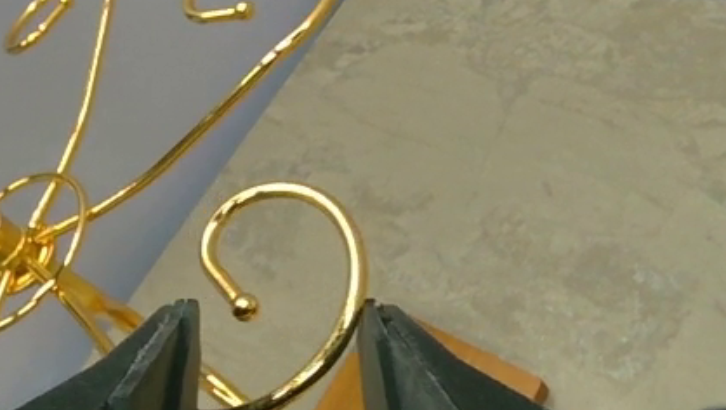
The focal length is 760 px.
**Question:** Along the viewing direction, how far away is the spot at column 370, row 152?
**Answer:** 61.9 centimeters

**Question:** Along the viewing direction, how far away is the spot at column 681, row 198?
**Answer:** 49.4 centimeters

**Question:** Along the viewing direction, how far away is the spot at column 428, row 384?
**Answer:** 9.9 centimeters

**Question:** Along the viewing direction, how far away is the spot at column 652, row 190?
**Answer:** 50.5 centimeters

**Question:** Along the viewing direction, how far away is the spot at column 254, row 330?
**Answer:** 57.0 centimeters

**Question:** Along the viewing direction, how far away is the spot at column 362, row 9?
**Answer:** 71.9 centimeters

